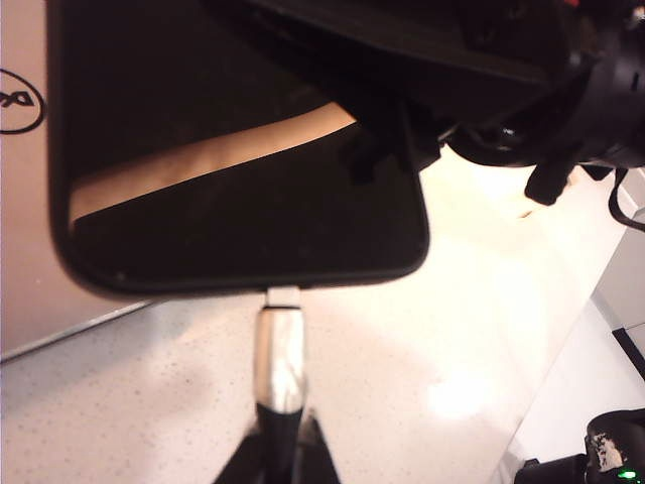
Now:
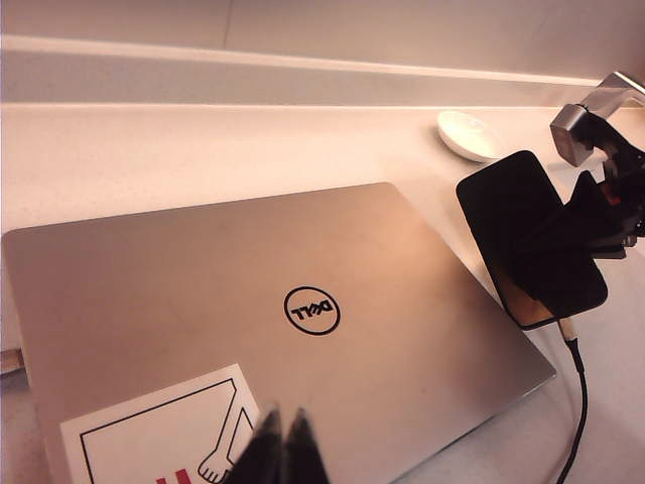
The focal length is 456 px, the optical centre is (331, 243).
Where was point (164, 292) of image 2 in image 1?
out of view
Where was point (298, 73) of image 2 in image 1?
out of view
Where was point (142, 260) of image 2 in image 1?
out of view
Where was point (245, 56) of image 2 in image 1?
out of view
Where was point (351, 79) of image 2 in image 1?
out of view
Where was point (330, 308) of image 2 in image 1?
[29, 102]
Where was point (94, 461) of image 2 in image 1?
out of view
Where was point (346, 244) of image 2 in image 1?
hidden
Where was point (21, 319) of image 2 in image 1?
out of view
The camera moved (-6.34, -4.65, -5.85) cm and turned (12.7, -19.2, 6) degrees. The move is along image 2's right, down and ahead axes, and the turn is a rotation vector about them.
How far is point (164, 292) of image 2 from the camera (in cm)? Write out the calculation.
Match in image 1: out of view, so can't triangulate
Depth ~ 28.1 cm
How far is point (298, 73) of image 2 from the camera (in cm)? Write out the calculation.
Match in image 1: out of view, so can't triangulate
Depth ~ 50.9 cm
